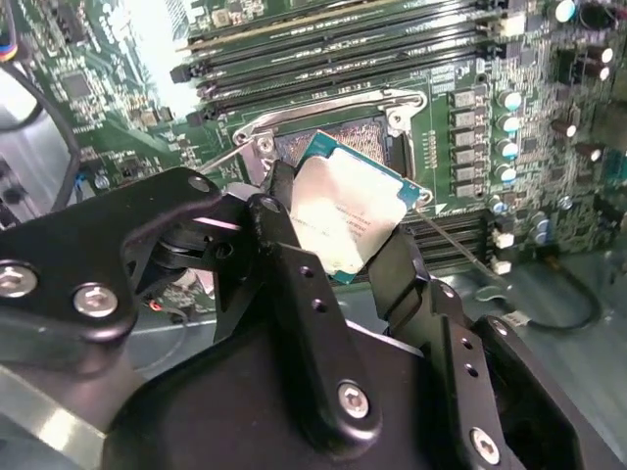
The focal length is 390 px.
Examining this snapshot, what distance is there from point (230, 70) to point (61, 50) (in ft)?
0.275

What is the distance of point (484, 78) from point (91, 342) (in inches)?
8.09

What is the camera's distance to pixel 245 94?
197mm

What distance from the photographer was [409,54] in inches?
7.37

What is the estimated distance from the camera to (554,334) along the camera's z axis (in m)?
0.211

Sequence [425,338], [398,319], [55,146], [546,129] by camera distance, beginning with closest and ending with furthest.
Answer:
[425,338] < [398,319] < [546,129] < [55,146]

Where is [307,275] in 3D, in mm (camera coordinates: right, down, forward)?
(-1, 10, 88)

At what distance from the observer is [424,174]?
0.729 feet

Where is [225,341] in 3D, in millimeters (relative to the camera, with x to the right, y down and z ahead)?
(-16, 20, 72)

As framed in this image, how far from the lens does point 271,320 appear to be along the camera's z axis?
0.079 meters

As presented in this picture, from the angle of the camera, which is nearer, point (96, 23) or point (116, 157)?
point (96, 23)

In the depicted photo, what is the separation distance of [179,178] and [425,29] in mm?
144

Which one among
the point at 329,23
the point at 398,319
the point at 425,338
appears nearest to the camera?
the point at 425,338

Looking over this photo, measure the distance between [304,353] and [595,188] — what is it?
0.237 m

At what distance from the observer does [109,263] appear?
0.067 m

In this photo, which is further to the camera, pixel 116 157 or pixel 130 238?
pixel 116 157

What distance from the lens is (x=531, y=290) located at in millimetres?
238

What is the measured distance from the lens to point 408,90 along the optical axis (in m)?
0.197

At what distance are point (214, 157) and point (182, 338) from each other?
128 mm

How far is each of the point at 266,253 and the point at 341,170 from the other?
2.16 inches

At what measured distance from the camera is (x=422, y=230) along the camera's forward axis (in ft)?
0.788

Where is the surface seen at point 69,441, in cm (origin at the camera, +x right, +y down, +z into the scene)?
(-3.4, 3.0, 5.4)

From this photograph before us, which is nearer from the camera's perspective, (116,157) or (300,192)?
(300,192)
